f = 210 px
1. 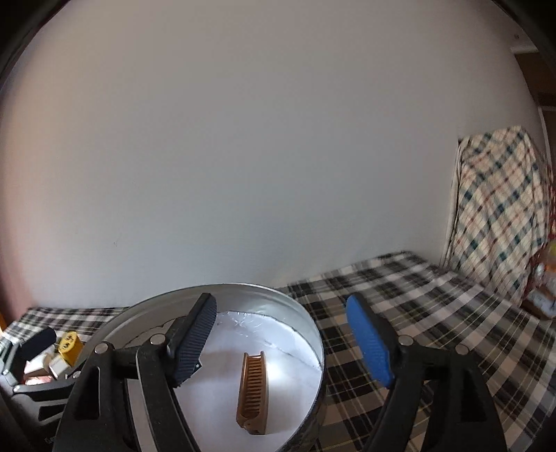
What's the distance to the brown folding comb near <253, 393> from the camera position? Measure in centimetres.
15.4
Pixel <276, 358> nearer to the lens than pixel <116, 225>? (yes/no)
yes
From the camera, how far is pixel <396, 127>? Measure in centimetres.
37.1
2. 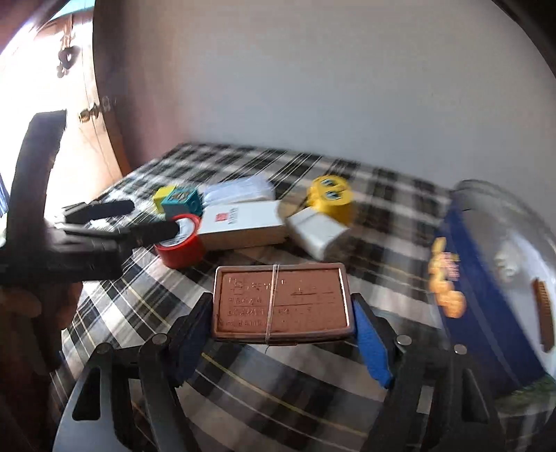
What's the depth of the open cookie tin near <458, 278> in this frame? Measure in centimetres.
10.6
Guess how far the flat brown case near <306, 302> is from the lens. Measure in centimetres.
10.2
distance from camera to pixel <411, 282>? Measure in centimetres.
15.9
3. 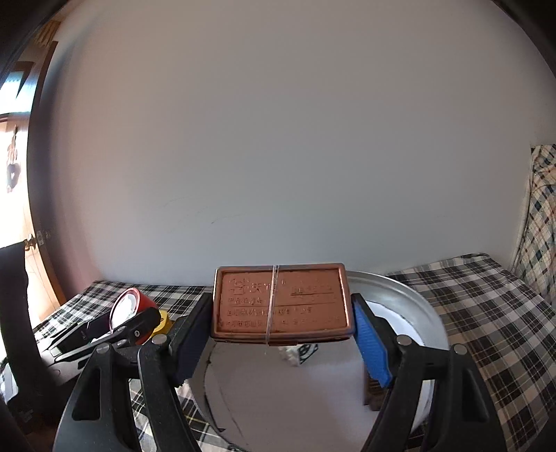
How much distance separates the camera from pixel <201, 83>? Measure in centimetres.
31.6
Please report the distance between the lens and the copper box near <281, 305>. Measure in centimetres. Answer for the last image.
10.3
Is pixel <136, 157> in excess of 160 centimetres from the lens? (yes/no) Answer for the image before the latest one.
no
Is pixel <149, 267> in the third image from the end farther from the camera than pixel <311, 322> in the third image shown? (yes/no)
yes
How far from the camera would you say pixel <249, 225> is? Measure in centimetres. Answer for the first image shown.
37.0
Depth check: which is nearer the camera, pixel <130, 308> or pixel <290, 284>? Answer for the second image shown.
pixel <290, 284>
